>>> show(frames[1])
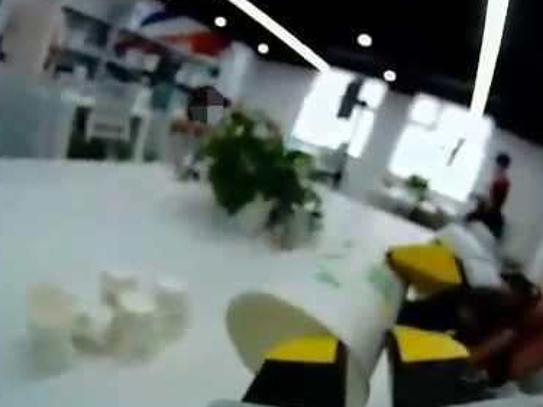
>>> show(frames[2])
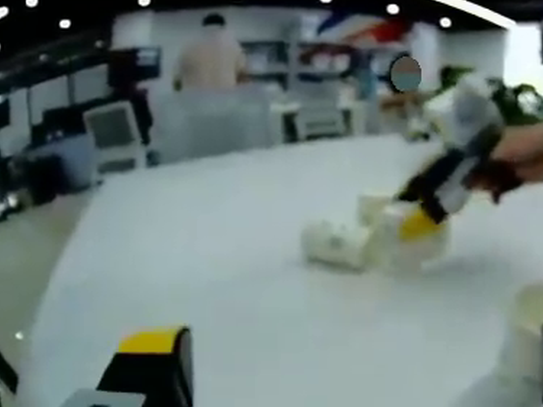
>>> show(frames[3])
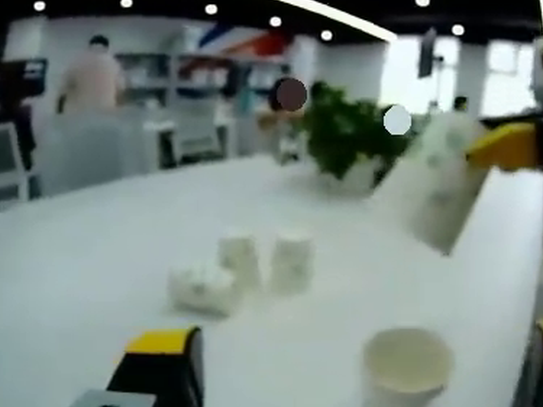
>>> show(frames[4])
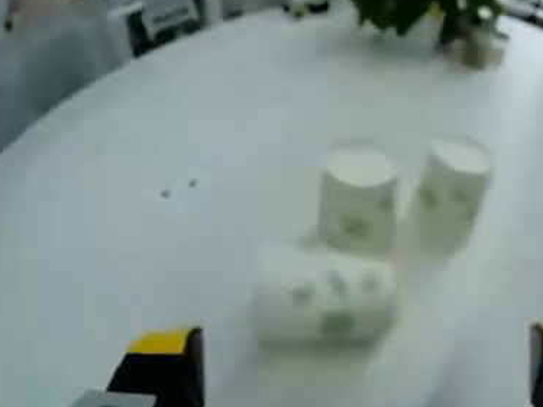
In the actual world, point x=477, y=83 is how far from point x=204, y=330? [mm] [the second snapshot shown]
399

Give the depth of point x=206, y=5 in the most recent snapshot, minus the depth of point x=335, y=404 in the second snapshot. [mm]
2085

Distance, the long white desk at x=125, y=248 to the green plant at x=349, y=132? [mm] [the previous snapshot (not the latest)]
599

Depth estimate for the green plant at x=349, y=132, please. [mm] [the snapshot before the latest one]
762

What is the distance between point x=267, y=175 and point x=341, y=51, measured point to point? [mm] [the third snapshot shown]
5961

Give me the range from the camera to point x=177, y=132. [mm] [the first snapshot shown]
1688

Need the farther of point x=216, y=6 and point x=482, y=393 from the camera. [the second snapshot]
point x=216, y=6

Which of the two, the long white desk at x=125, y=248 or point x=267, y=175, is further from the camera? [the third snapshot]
point x=267, y=175

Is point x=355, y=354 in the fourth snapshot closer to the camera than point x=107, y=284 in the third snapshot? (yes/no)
Yes

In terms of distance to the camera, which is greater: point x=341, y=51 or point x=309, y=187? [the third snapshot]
point x=341, y=51

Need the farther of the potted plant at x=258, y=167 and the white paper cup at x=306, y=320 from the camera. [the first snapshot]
potted plant

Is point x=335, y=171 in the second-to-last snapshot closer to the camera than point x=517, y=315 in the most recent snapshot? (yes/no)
No

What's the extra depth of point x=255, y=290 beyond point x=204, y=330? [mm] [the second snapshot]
62

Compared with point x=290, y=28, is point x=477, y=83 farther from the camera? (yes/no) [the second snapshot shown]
No

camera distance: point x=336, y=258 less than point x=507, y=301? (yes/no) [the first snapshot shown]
Yes

